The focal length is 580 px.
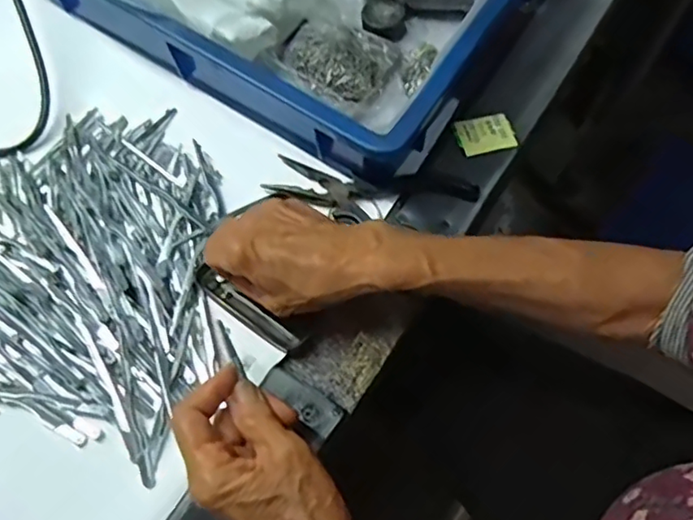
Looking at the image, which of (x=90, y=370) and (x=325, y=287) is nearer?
(x=325, y=287)

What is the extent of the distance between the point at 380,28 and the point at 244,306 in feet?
0.880

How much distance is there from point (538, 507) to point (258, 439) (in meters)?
0.369

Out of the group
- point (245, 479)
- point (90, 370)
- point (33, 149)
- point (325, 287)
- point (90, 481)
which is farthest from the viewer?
point (33, 149)

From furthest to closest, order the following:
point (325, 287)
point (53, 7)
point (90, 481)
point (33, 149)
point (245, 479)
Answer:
1. point (53, 7)
2. point (33, 149)
3. point (90, 481)
4. point (325, 287)
5. point (245, 479)

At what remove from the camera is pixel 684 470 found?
33.3 centimetres

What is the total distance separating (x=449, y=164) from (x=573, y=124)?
101.9cm

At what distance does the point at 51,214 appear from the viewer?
425 millimetres

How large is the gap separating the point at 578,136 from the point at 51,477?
4.193 feet

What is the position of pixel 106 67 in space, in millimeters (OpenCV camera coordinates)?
(-219, -175, 528)

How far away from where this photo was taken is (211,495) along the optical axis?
27.4 cm

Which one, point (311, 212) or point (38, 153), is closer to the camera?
point (311, 212)

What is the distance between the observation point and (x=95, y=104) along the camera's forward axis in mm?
504

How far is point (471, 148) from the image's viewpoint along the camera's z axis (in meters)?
0.465

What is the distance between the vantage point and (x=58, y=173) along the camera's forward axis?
0.453 meters

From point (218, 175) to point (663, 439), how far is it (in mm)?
437

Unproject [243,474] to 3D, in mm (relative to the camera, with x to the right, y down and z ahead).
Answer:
(-50, 104, 280)

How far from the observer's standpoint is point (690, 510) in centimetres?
29.8

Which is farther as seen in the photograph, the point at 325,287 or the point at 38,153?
the point at 38,153

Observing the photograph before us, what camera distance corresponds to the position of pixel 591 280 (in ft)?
1.121

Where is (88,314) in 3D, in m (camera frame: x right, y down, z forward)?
(-0.174, 0.037, 0.392)

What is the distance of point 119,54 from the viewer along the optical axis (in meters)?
0.534

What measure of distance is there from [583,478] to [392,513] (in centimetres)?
18.3
